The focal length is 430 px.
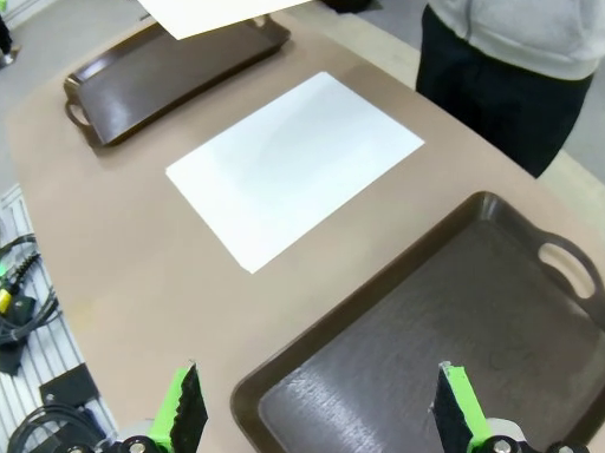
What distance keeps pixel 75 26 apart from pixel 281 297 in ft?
10.696

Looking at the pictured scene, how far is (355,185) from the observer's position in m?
0.539

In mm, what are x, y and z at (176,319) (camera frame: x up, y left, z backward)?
(-106, 146, -472)

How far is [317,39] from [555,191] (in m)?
1.319

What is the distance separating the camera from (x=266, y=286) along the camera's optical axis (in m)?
0.481

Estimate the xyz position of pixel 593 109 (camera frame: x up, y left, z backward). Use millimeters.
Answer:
(627, -1482, -1770)

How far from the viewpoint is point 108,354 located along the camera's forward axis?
1.502ft

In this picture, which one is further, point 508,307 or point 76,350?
point 76,350

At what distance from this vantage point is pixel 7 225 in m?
0.769

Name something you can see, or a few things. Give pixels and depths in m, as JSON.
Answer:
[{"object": "sheet", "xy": [293, 164], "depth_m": 0.568}]

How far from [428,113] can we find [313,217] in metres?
0.241

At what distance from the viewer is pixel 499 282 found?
17.42 inches

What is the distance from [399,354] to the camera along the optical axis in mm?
417

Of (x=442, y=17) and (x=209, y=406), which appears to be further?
(x=442, y=17)

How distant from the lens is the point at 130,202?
1.874 feet

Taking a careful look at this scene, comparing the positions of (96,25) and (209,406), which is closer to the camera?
(209,406)

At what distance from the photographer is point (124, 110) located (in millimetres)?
675

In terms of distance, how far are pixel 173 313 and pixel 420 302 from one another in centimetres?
28.1
